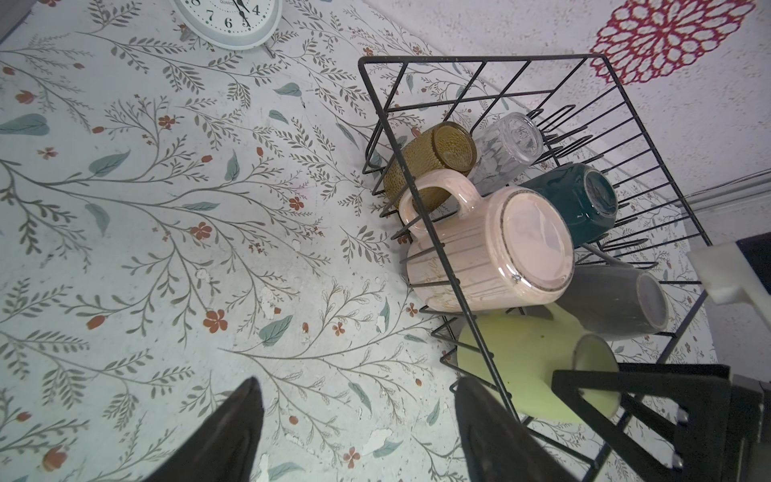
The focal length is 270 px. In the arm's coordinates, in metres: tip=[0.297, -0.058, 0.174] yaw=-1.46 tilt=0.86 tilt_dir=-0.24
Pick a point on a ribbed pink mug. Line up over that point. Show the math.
Ribbed pink mug: at (493, 259)
Spot straight below the gripper: (298, 357)
Offset right in the picture ≈ 0.114 m
Offset up in the picture ≈ 0.064 m
Picture right, in the arm's axes = (cos(yaw), sin(yaw)) = (cos(-1.46), sin(-1.46)) = (0.111, -0.994)
Picture up, in the arm's axes = (-sin(yaw), cos(yaw)) = (0.994, 0.111)
Move = offset right · picture right + offset up · picture up = 0.114 · (0.111, -0.994) + 0.064 · (0.994, 0.111) = (0.076, -0.106) m
New position = tip + move = (0.297, -0.058) + (0.076, -0.106) = (0.373, -0.164) m
Distance to move = √(0.076² + (-0.106)²) = 0.130 m
Lined up before moving (within 0.02 m)? 0.130 ≥ 0.02, so no
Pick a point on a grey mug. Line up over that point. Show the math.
Grey mug: at (614, 300)
Spot straight below the gripper: (298, 357)
Offset right in the picture ≈ 0.277 m
Offset up in the picture ≈ 0.045 m
Picture right, in the arm's axes = (cos(yaw), sin(yaw)) = (cos(-1.46), sin(-1.46)) = (0.111, -0.994)
Picture up, in the arm's axes = (-sin(yaw), cos(yaw)) = (0.994, 0.111)
Move = offset right · picture right + offset up · picture up = 0.277 · (0.111, -0.994) + 0.045 · (0.994, 0.111) = (0.075, -0.270) m
New position = tip + move = (0.297, -0.058) + (0.075, -0.270) = (0.372, -0.328) m
Distance to move = √(0.075² + (-0.270)²) = 0.280 m
Lined up before moving (within 0.02 m)? 0.280 ≥ 0.02, so no
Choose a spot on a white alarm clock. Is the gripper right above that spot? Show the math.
White alarm clock: at (226, 17)
Spot straight below the gripper: (298, 357)
Offset right in the picture ≈ -0.094 m
Offset up in the picture ≈ 0.286 m
Picture right, in the arm's axes = (cos(yaw), sin(yaw)) = (cos(-1.46), sin(-1.46)) = (0.111, -0.994)
Picture up, in the arm's axes = (-sin(yaw), cos(yaw)) = (0.994, 0.111)
Move = offset right · picture right + offset up · picture up = -0.094 · (0.111, -0.994) + 0.286 · (0.994, 0.111) = (0.274, 0.125) m
New position = tip + move = (0.297, -0.058) + (0.274, 0.125) = (0.571, 0.067) m
Distance to move = √(0.274² + 0.125²) = 0.301 m
Lined up (within 0.02 m)? 0.301 ≥ 0.02, so no
